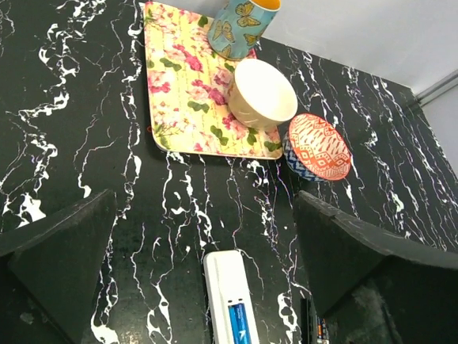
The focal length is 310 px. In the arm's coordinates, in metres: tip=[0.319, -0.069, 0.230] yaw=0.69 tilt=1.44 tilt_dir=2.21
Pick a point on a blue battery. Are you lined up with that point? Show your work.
Blue battery: pixel (238, 325)
Spot straight below the gripper: (117, 278)
Error right in the picture ≈ 0.132 m
Error up in the picture ≈ -0.040 m
Picture right, in the arm's axes = (cos(yaw), sin(yaw)) = (cos(0.69), sin(0.69)) = (0.771, 0.637)
Picture up, in the arm's axes = (-sin(yaw), cos(yaw)) = (-0.637, 0.771)
Move = error right × picture right + error up × picture up = 0.132 × (0.771, 0.637) + (-0.040) × (-0.637, 0.771) = (0.127, 0.053) m
New position = tip + move = (0.319, -0.069) + (0.127, 0.053) = (0.446, -0.016) m
Distance to move = √(0.127² + 0.053²) = 0.138 m
Lined up (within 0.02 m)? 0.138 ≥ 0.02, so no
